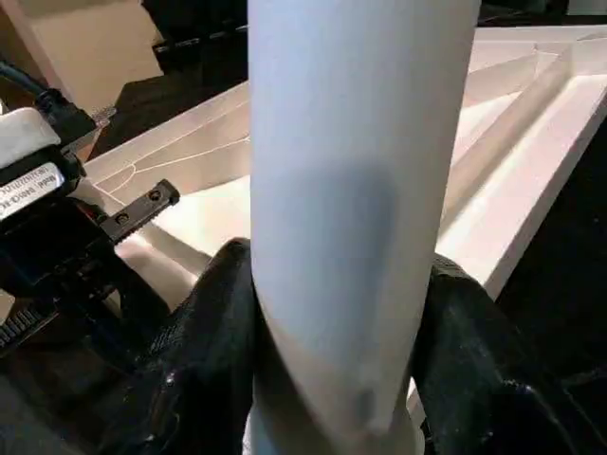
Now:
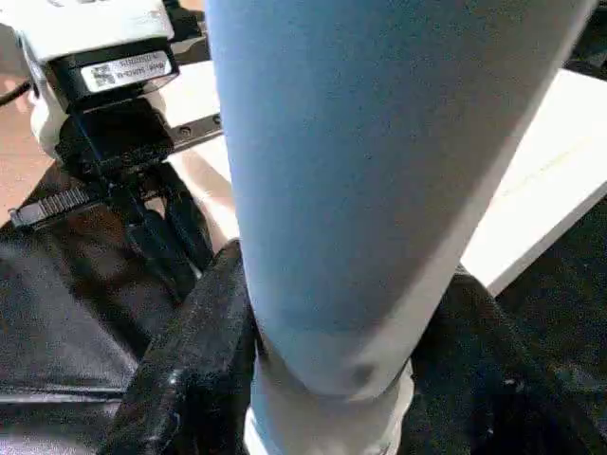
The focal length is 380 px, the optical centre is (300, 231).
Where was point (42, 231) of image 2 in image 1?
[6, 361]
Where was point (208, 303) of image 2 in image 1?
on the gripper
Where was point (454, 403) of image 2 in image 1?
on the gripper
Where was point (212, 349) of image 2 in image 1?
on the gripper
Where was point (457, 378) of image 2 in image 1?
on the gripper
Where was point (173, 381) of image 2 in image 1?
on the gripper
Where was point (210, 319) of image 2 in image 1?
on the gripper
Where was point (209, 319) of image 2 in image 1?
on the gripper
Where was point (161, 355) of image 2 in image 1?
on the gripper
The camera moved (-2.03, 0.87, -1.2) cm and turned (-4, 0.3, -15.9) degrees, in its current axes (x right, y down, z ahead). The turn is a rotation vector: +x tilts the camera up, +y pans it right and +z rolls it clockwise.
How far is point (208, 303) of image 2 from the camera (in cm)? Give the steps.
Match in image 1: it moves with the camera, so can't triangulate
Estimated depth ≈ 7.1 cm
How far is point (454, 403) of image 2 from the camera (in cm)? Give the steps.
Match in image 1: it moves with the camera, so can't triangulate
Estimated depth ≈ 7.2 cm
